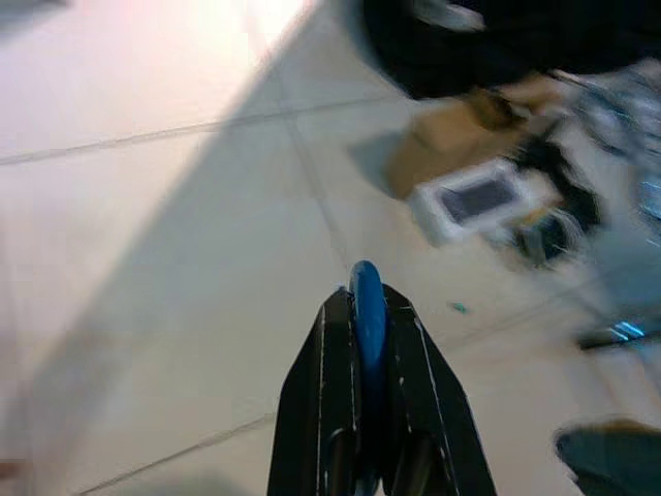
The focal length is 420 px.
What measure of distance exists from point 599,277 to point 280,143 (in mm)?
775

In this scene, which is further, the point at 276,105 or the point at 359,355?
the point at 276,105

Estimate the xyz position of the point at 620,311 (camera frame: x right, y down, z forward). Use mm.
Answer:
(647, 147, 941)

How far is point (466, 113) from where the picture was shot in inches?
30.40

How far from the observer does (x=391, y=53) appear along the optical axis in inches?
36.86

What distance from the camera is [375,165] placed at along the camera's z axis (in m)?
0.906

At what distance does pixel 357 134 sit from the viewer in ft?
3.015

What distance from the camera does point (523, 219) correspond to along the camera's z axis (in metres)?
0.894

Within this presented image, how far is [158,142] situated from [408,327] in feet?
2.780

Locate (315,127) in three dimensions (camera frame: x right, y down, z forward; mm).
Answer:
(-39, -255, 901)

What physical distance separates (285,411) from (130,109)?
0.905m

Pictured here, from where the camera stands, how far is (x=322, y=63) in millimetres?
954

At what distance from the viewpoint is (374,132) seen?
930 mm

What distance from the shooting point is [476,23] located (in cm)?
97.6

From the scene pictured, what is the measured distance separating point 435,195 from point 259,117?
0.399 m

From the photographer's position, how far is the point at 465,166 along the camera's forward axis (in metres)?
0.882

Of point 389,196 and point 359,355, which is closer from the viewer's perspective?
point 359,355

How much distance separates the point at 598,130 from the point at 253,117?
877mm

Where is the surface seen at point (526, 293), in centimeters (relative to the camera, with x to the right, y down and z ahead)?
(41.0, 10.1, 89.1)

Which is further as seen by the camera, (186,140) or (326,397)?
(186,140)
